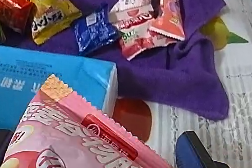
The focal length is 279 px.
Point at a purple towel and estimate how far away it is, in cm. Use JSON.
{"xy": [74, 45], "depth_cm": 32.1}
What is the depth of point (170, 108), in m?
0.262
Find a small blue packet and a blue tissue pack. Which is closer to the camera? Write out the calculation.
Small blue packet: pixel (96, 29), depth ≈ 30.4 cm
Blue tissue pack: pixel (24, 85), depth ≈ 21.6 cm
Comparison: 21.6 < 30.4
Answer: blue tissue pack
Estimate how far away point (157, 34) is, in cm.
29.8
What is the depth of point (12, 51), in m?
0.243
